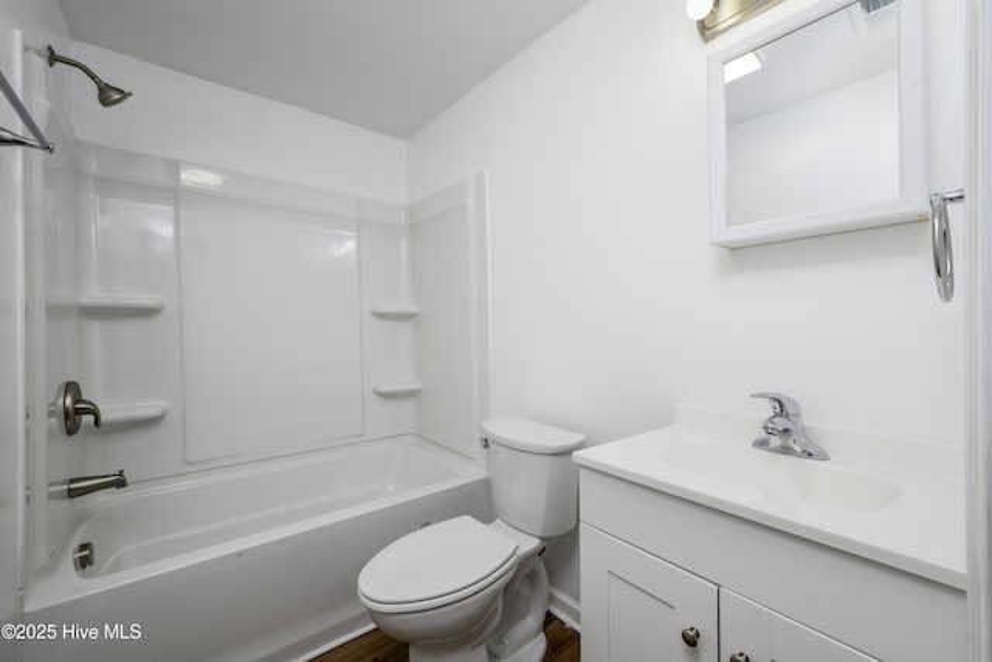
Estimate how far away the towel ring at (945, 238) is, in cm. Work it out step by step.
Edges: (946, 191), (946, 302)
Actual size ~ 18.7 cm
Size in pixels = 302 - 191 = 111 px
Focal length ~ 400 px
Depth = focal length * actual size / size in pixels = 400 * 18.7 / 111 = 67.4 cm
